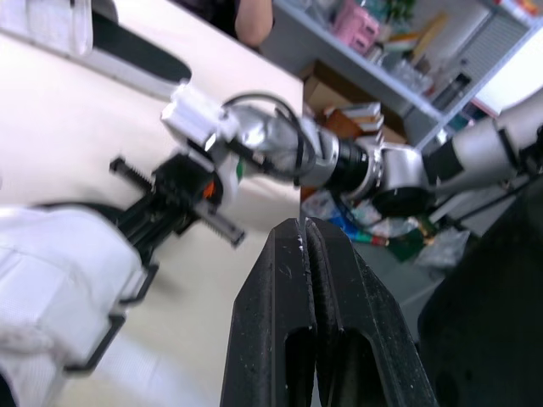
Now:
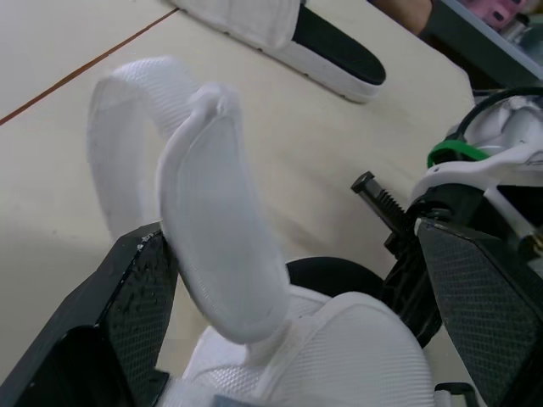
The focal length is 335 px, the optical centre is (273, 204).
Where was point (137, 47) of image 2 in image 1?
out of view
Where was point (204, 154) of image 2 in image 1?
out of view
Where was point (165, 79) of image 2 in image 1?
out of view
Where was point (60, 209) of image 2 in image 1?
out of view
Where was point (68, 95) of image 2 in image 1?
out of view
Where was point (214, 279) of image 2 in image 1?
out of view
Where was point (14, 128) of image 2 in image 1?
out of view
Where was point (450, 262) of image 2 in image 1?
on the gripper
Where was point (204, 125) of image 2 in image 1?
out of view
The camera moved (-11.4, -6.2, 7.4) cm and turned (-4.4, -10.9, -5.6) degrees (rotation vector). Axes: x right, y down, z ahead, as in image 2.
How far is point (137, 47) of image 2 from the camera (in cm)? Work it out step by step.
Match in image 1: out of view, so can't triangulate
Depth ≈ 21.2 cm
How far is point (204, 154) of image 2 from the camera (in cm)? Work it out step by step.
Match in image 1: out of view, so can't triangulate
Depth ≈ 7.3 cm
